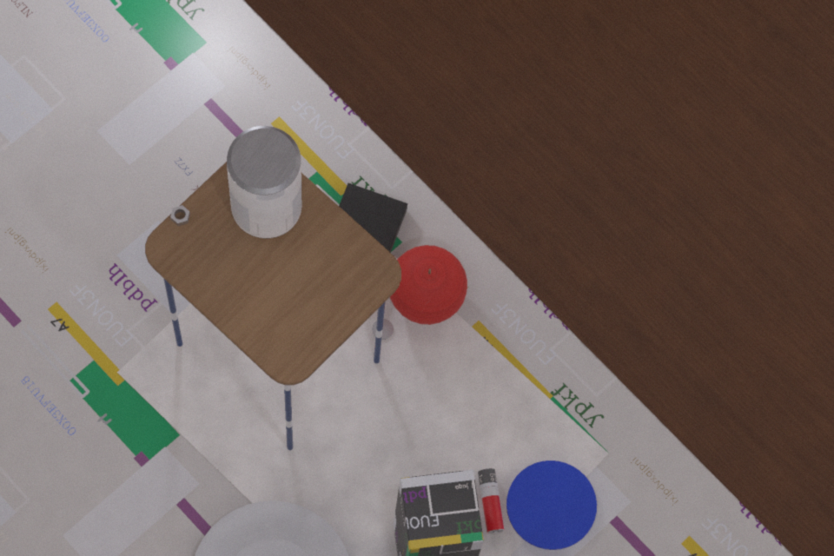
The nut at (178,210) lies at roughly 2.08 meters from the camera.
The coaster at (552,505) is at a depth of 2.31 meters.
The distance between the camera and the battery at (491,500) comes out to 2.29 meters.
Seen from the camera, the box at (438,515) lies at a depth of 2.10 meters.
